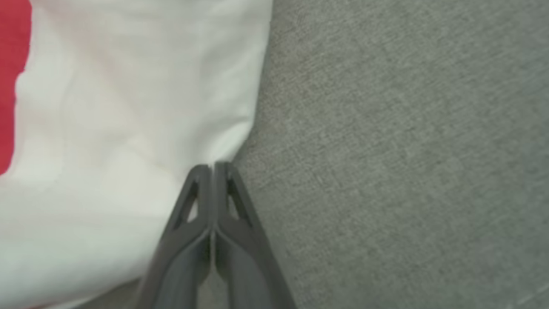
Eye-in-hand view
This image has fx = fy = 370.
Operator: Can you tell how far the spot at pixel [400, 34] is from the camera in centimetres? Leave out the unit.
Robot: 12.0
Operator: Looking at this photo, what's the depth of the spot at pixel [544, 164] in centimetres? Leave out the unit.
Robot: 11.1
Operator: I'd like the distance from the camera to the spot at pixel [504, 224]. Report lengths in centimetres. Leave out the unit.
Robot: 10.6
